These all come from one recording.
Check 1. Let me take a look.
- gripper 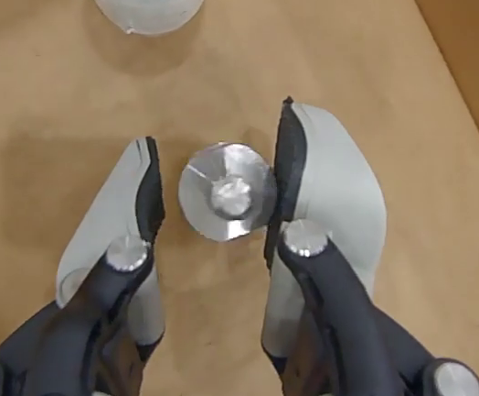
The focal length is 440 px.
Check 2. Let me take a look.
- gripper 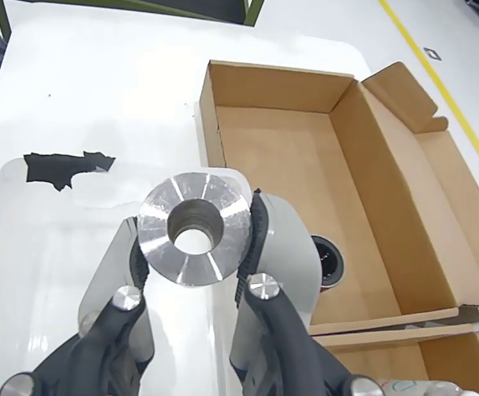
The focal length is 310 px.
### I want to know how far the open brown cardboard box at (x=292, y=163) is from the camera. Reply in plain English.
Somewhere near 42.1 centimeters.

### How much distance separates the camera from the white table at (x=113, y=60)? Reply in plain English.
Around 43.2 centimeters.

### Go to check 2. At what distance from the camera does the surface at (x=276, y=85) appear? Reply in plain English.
Looks like 42.8 centimeters.

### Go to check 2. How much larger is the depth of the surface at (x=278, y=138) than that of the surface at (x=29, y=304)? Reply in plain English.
by 19.0 centimeters

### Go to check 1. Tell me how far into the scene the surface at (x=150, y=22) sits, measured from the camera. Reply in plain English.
It's roughly 12.3 centimeters from the lens.

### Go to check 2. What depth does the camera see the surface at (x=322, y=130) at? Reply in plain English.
I'd say 47.0 centimeters.

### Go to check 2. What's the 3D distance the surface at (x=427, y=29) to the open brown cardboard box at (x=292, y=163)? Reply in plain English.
The distance is about 265.1 centimeters.

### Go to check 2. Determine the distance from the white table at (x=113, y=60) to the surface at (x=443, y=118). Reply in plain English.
They're about 54.9 centimeters apart.

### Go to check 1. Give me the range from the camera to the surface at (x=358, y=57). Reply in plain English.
About 15.4 centimeters.

